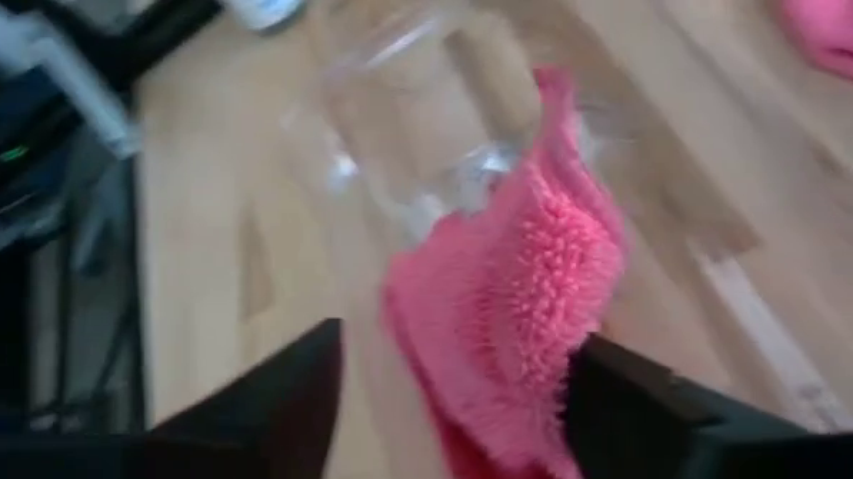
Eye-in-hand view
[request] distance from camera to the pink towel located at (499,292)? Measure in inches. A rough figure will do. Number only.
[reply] 4
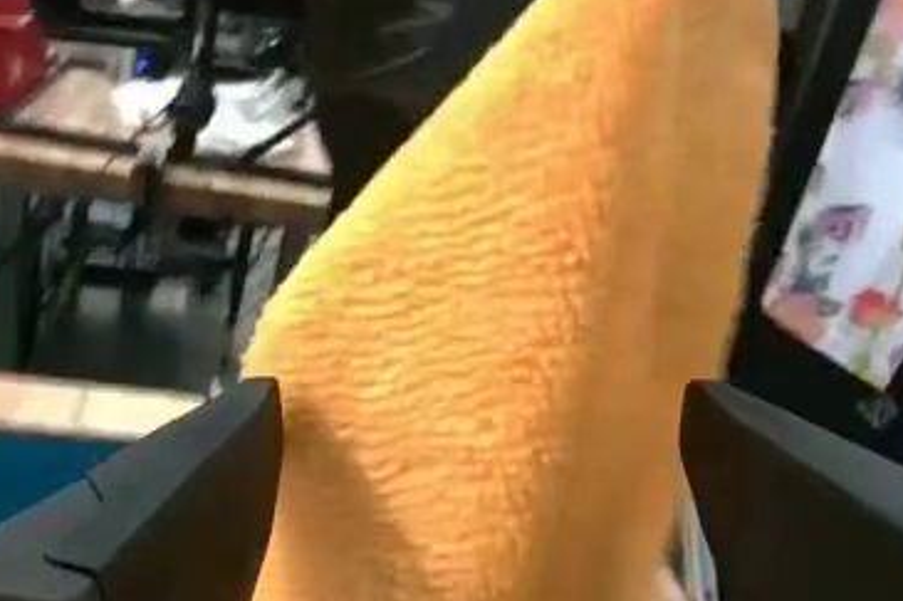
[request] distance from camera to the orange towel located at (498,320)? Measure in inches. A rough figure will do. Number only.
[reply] 4
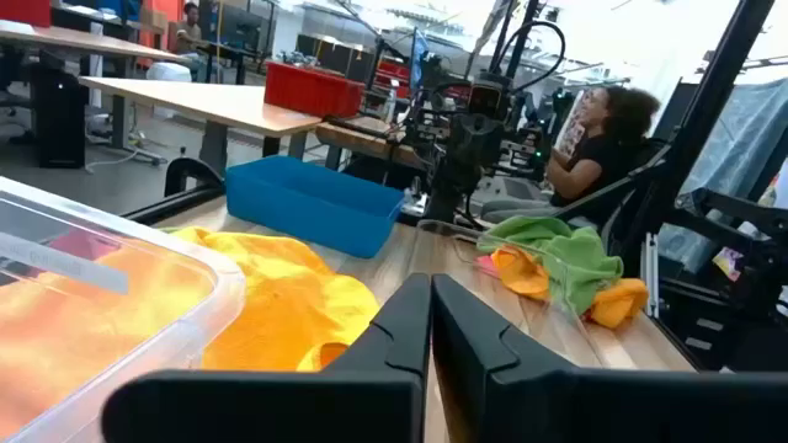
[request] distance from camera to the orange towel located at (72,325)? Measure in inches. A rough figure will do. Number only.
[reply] 8
